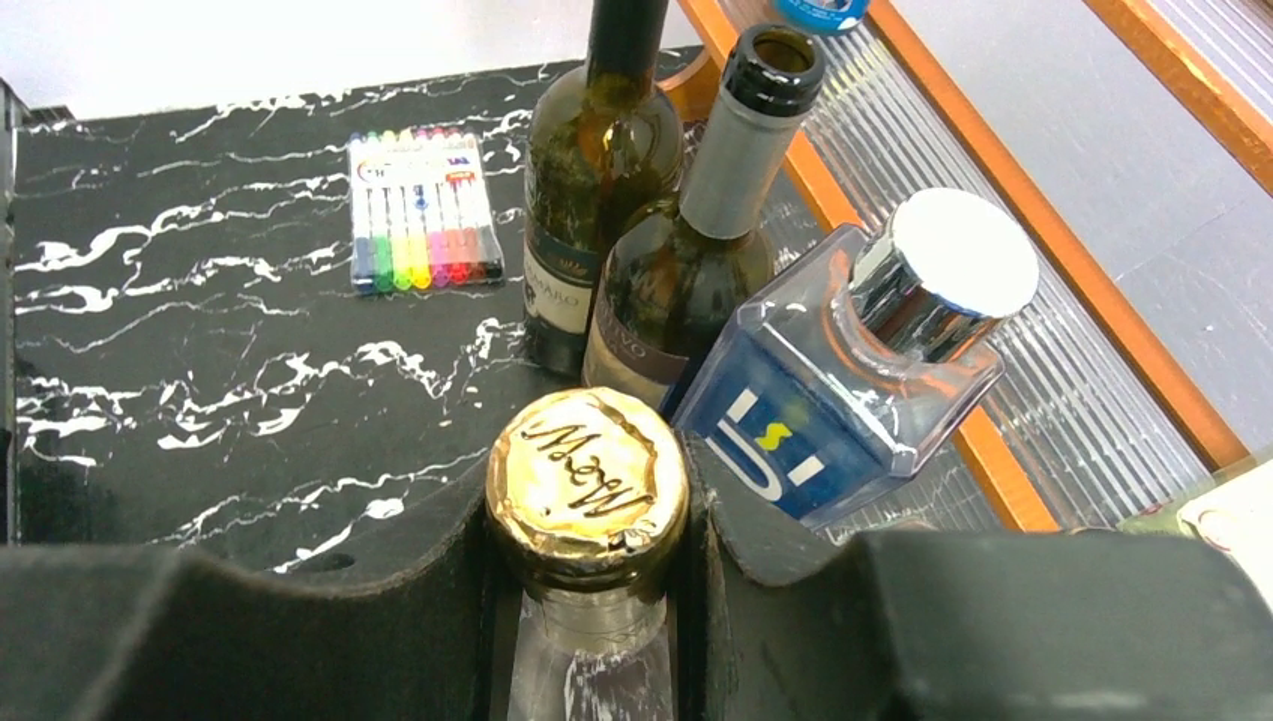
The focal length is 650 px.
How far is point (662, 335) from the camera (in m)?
0.267
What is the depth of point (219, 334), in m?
0.419
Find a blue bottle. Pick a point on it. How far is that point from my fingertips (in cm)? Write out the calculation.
Where the fingertips would meet: at (603, 444), depth ≈ 14.9 cm
Blue bottle: at (850, 367), depth ≈ 15.6 cm
Ahead = object depth - fingertip depth = 15.6 - 14.9 = 0.7 cm
Right of the fingertips ≈ 5.9 cm
Down from the fingertips ≈ -1.8 cm
Total distance = √(ahead² + right² + down²) = √(0.7² + 5.9² + (-1.8)²) = 6.2 cm
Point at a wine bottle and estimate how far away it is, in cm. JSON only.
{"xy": [607, 141], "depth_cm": 27.1}
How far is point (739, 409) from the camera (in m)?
0.185
